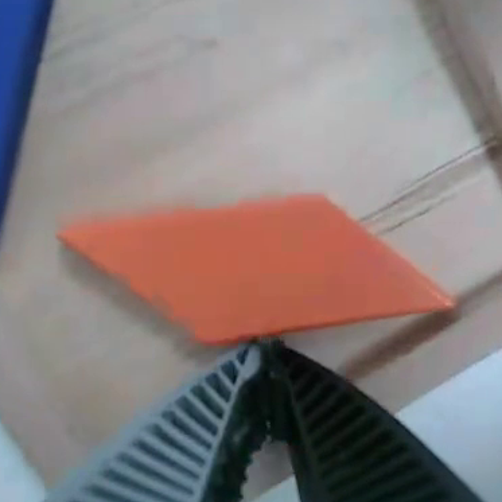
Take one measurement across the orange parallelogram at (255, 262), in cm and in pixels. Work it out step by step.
Actual span ≈ 2.6 cm
Opposite edges: (248, 202), (264, 336)
Span in the image = √((264 − 248)² + (336 − 202)²) = 135 px
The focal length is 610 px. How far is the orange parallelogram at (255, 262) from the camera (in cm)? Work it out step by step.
Distance = focal length × actual span / span in the image = 610 × 2.6 / 135 = 11.7 cm
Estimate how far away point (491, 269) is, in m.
0.12
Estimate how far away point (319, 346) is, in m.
0.12
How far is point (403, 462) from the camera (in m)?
0.09
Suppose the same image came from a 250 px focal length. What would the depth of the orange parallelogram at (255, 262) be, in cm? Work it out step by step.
Distance = focal length × actual span / span in the image = 250 × 2.6 / 135 = 4.8 cm
